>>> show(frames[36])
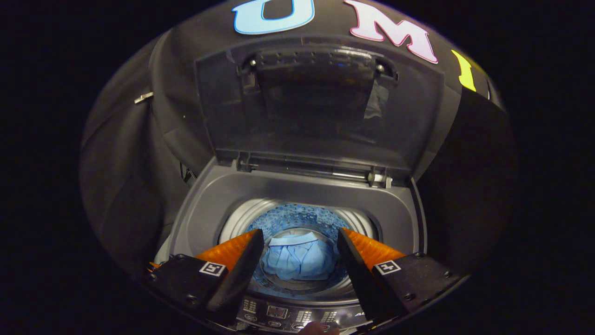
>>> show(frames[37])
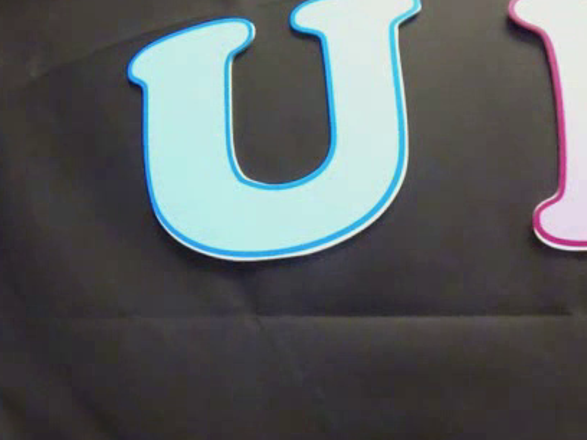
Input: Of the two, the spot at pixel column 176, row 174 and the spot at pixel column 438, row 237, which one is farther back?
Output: My answer is the spot at pixel column 176, row 174.
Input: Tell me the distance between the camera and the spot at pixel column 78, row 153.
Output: About 57.3 centimetres from the camera.
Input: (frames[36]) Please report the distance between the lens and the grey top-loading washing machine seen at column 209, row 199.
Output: The grey top-loading washing machine seen at column 209, row 199 sits about 22.5 centimetres away.
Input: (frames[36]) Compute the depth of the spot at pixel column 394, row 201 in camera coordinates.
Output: Around 22.3 centimetres.
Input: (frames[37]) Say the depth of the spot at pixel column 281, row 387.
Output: I'd say 48.0 centimetres.
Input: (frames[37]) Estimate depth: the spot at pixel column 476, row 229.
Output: I'd estimate 42.6 centimetres.
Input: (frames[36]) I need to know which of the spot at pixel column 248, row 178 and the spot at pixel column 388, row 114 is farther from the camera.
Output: The spot at pixel column 248, row 178 is the farther one.
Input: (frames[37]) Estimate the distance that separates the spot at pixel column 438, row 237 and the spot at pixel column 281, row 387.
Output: Straight line: 24.7 centimetres.
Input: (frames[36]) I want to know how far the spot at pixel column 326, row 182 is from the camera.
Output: Looks like 24.2 centimetres.
